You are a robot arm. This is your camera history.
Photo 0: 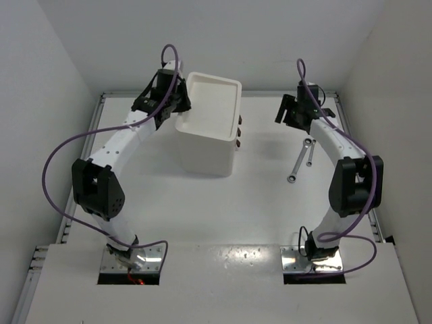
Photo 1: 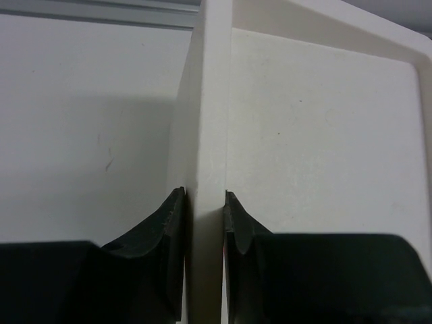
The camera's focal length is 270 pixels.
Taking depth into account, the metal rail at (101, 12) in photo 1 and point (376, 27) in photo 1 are 37.7 cm apart.
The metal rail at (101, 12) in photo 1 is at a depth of 39.0 cm.
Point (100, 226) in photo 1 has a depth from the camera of 35.2 cm.
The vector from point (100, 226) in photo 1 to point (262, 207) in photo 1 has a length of 27.5 cm.
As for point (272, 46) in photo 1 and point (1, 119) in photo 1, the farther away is point (1, 119) in photo 1.
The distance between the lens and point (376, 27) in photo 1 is 17.7 cm.
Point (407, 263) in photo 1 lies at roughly 3.2 cm from the camera.
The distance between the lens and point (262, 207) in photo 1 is 15.7 cm.
